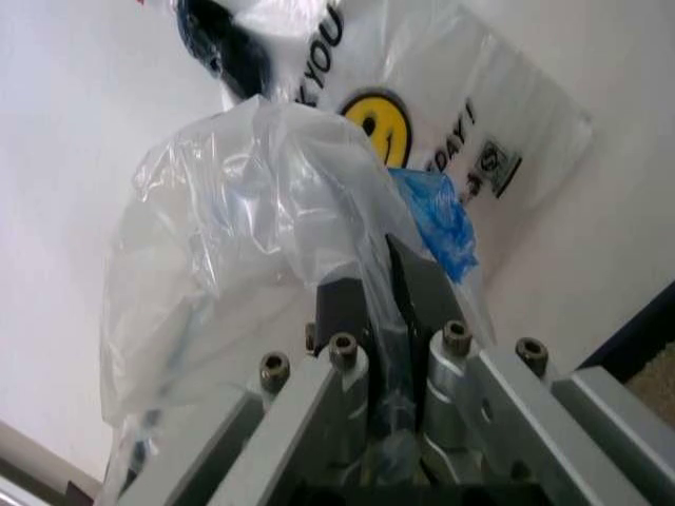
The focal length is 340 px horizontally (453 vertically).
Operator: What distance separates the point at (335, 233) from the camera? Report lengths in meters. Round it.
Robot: 0.12 m.
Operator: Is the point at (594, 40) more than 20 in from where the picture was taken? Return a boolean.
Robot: False
